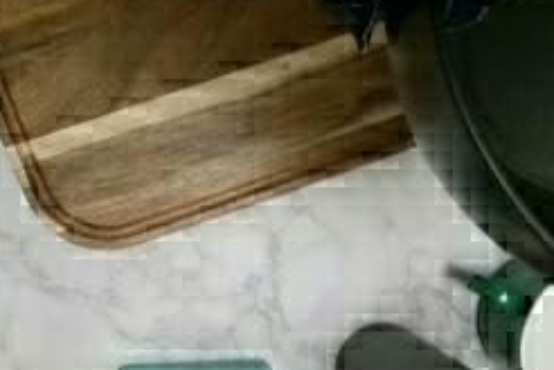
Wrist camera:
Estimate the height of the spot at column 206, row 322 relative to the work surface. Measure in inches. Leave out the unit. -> 0.0
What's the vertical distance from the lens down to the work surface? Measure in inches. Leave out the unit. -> 18.9
